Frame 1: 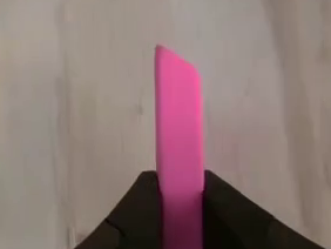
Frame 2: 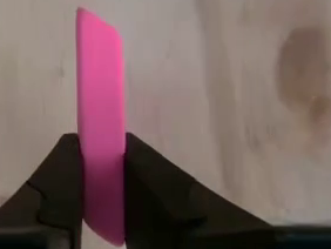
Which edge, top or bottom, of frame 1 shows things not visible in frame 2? top
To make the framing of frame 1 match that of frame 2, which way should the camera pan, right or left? right
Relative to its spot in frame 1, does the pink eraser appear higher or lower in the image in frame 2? higher
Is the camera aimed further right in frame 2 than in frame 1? yes
